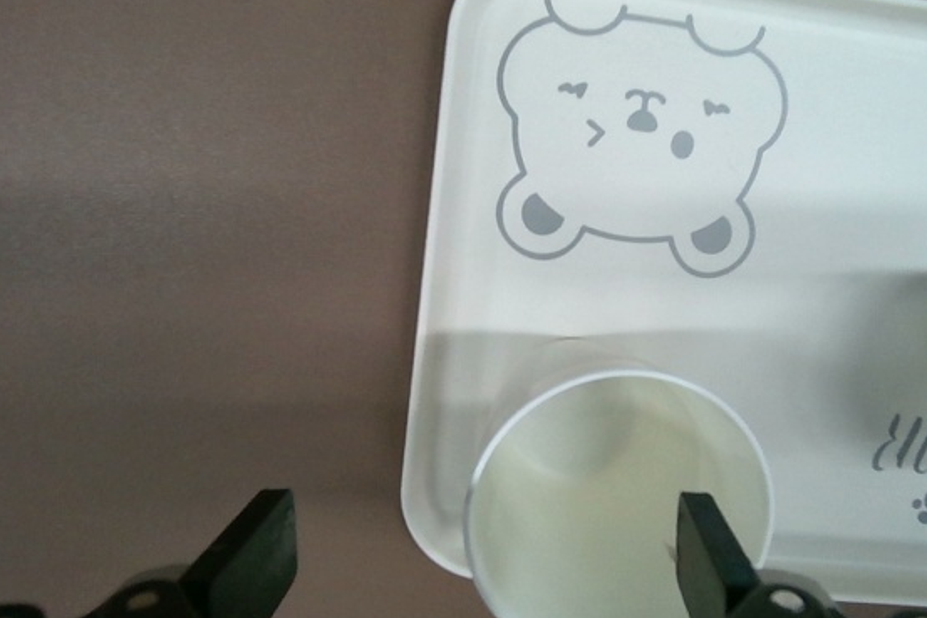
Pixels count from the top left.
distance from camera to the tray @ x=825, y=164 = 23.5cm
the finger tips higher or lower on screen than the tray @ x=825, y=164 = lower
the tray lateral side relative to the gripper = right
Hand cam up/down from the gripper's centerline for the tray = up
